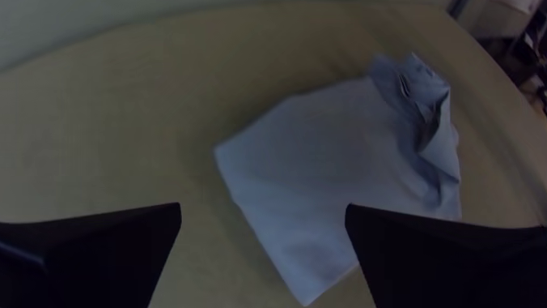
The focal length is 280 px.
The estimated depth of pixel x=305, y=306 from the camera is 234 millimeters.
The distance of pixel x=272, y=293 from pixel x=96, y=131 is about 264 millimeters.
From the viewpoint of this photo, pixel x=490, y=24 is 1000 millimeters away.
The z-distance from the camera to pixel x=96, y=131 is 285 millimeters.
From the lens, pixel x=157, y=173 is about 276 millimeters away.
